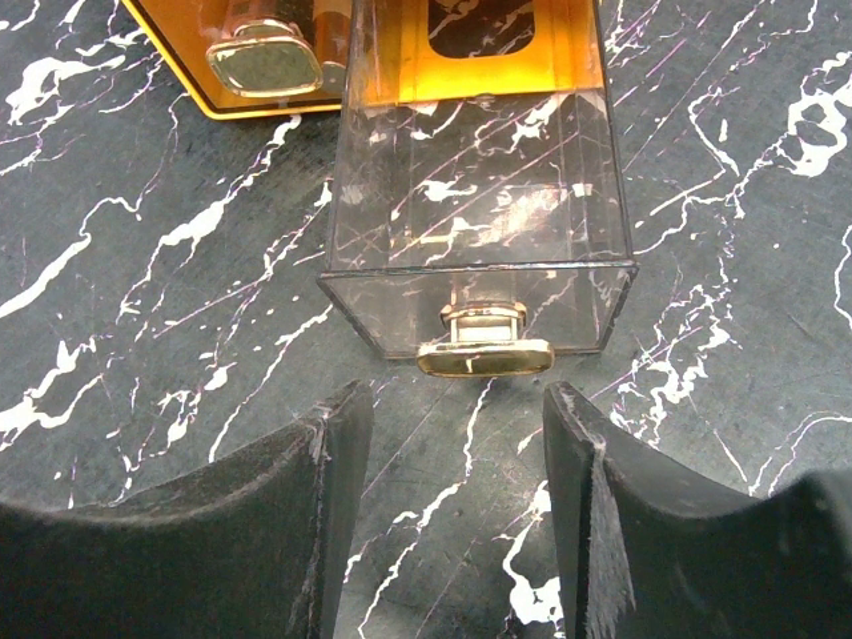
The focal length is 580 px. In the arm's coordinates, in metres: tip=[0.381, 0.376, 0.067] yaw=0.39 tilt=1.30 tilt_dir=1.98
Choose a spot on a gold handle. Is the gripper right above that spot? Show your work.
Gold handle: pixel (265, 60)
Spot straight below the gripper: (473, 438)
Offset right in the picture: about -0.071 m
Offset up in the picture: about 0.132 m
Picture right, in the arm's axes = (cos(yaw), sin(yaw)) = (cos(0.39), sin(0.39)) = (0.925, 0.380)
Picture up, in the arm's axes = (-sin(yaw), cos(yaw)) = (-0.380, 0.925)
Move = offset right * picture right + offset up * picture up = -0.071 * (0.925, 0.380) + 0.132 * (-0.380, 0.925) = (-0.116, 0.095) m
New position = tip + move = (0.381, 0.376) + (-0.116, 0.095) = (0.265, 0.471) m
Distance to move = sqrt((-0.116)^2 + 0.095^2) = 0.150 m
Lined up (within 0.02 m)? 0.150 >= 0.02, so no
